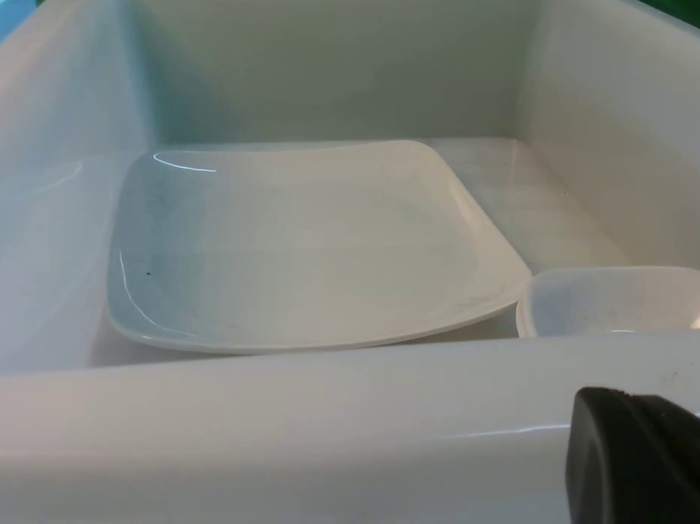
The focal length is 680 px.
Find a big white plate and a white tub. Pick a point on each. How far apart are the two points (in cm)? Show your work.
Big white plate: at (330, 248), depth ≈ 44.1 cm
White tub: at (644, 150), depth ≈ 44.2 cm
Difference in the image plane ≈ 21.3 cm
Depth difference = 44.2 - 44.1 = 0.1 cm
Total distance = sqrt(difference in the image plane^2 + depth difference^2) = sqrt(21.3^2 + 0.1^2) = 21.3 cm
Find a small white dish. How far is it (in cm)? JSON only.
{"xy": [637, 298], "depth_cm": 36.3}
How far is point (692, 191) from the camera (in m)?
0.396
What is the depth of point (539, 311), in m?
0.340
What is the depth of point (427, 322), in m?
0.370
